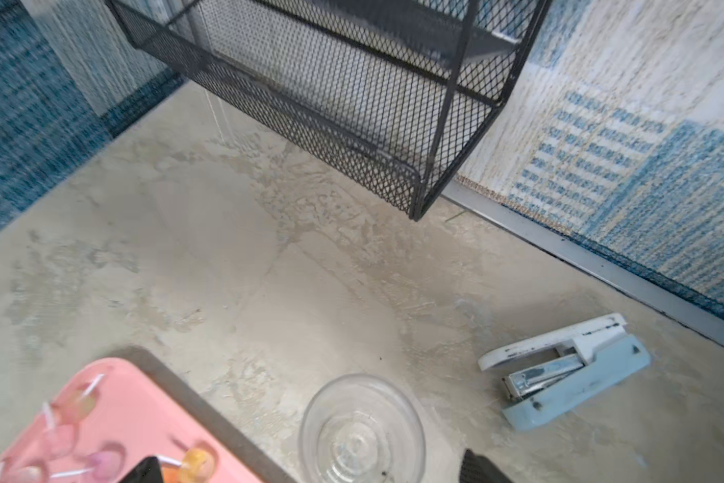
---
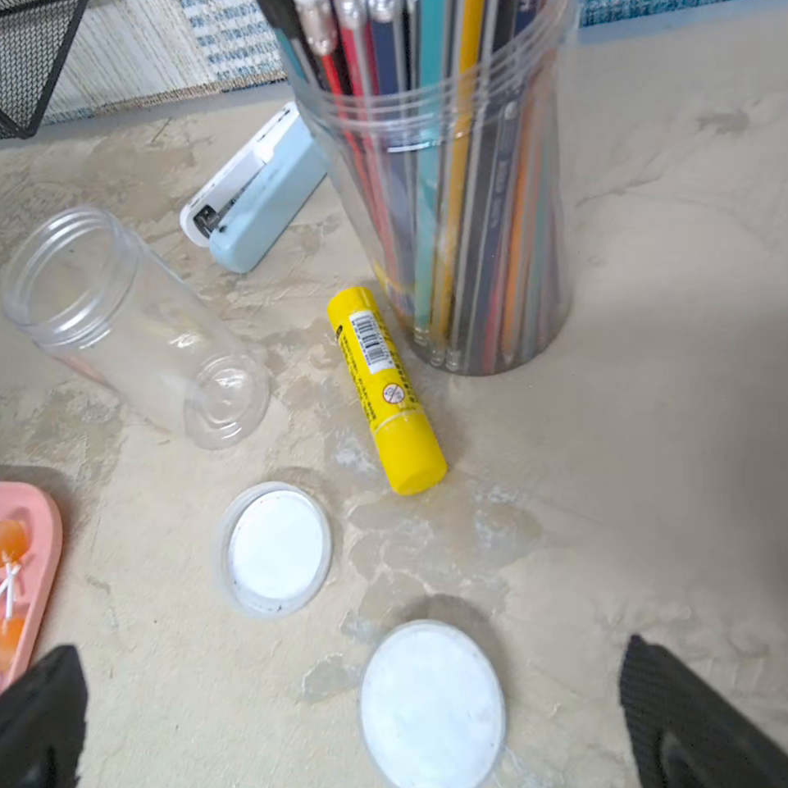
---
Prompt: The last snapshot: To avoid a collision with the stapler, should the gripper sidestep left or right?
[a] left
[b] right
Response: [b]

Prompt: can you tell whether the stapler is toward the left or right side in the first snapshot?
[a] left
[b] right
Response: [b]

